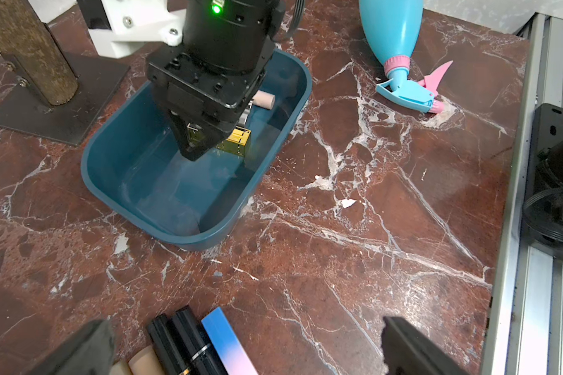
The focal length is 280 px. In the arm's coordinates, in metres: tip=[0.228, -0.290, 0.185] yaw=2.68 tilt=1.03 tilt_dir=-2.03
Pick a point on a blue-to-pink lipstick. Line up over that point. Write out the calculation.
Blue-to-pink lipstick: at (232, 358)
Going straight down, the gripper lands at: (247, 350)
Offset right in the picture: about -0.012 m
Offset up in the picture: about -0.006 m
Picture right, in the arm's axes = (cos(yaw), sin(yaw)) = (cos(2.68), sin(2.68)) = (-0.895, 0.445)
Picture up, in the arm's axes = (-sin(yaw), cos(yaw)) = (-0.445, -0.895)
Move = offset right * picture right + offset up * picture up = -0.012 * (-0.895, 0.445) + (-0.006) * (-0.445, -0.895) = (0.013, 0.000) m
Goal = tip + move = (0.228, -0.290) + (0.013, 0.000) = (0.241, -0.290) m
Distance to move = sqrt(0.013^2 + 0.000^2) = 0.013 m
Lined up to begin with (within 0.02 m)? 0.013 < 0.02, so yes
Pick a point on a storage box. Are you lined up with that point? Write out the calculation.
Storage box: at (150, 182)
Going straight down, the gripper lands at: (247, 350)
Offset right in the picture: about -0.112 m
Offset up in the picture: about 0.158 m
Picture right, in the arm's axes = (cos(yaw), sin(yaw)) = (cos(2.68), sin(2.68)) = (-0.895, 0.445)
Picture up, in the arm's axes = (-sin(yaw), cos(yaw)) = (-0.445, -0.895)
Move = offset right * picture right + offset up * picture up = -0.112 * (-0.895, 0.445) + 0.158 * (-0.445, -0.895) = (0.030, -0.191) m
Goal = tip + move = (0.228, -0.290) + (0.030, -0.191) = (0.258, -0.481) m
Distance to move = sqrt(0.030^2 + (-0.191)^2) = 0.193 m
Lined up (within 0.02 m)? 0.193 >= 0.02, so no
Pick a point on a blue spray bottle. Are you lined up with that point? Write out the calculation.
Blue spray bottle: at (395, 13)
Going straight down, the gripper lands at: (247, 350)
Offset right in the picture: about 0.202 m
Offset up in the picture: about 0.365 m
Picture right, in the arm's axes = (cos(yaw), sin(yaw)) = (cos(2.68), sin(2.68)) = (-0.895, 0.445)
Picture up, in the arm's axes = (-sin(yaw), cos(yaw)) = (-0.445, -0.895)
Move = offset right * picture right + offset up * picture up = 0.202 * (-0.895, 0.445) + 0.365 * (-0.445, -0.895) = (-0.343, -0.237) m
Goal = tip + move = (0.228, -0.290) + (-0.343, -0.237) = (-0.115, -0.527) m
Distance to move = sqrt((-0.343)^2 + (-0.237)^2) = 0.417 m
Lined up (within 0.02 m)? 0.417 >= 0.02, so no
